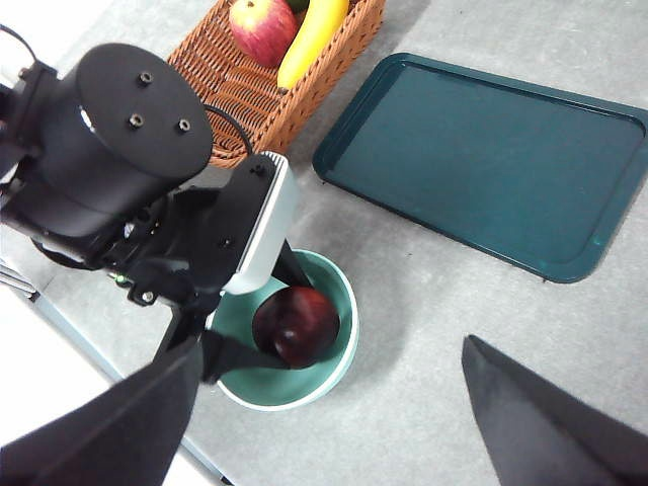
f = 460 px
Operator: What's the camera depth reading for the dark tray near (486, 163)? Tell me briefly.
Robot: I'd estimate 39.5 cm.
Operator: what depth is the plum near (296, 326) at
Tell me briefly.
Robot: 29.9 cm or so.
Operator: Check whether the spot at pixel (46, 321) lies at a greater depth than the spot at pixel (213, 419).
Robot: Yes.
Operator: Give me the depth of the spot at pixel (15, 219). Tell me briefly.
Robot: About 19.8 cm.
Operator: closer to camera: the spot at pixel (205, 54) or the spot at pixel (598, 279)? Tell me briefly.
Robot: Should be the spot at pixel (598, 279).
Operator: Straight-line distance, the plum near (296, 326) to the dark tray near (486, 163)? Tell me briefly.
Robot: The distance is about 22.1 cm.
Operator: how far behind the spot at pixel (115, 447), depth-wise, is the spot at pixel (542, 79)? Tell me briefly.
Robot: Around 33.6 cm, I think.
